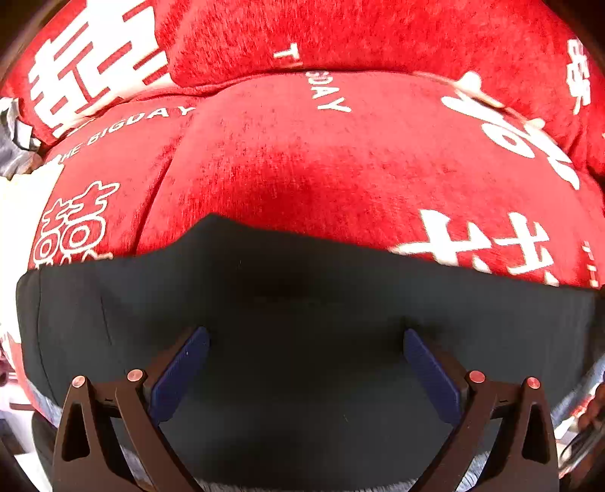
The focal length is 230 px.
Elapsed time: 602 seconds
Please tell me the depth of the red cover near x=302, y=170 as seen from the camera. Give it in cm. 16.8 centimetres
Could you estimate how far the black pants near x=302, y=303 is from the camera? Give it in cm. 11.3 centimetres
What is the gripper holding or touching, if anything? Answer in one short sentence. The two grippers seem to be at the black cloth, one on the left and one on the right.
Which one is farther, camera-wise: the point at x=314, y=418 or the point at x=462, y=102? The point at x=462, y=102
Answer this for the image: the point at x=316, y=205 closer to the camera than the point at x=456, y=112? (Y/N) Y
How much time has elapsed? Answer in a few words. 602 seconds
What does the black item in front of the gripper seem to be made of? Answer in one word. Fabric
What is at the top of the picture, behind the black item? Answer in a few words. Red fabric with white printing
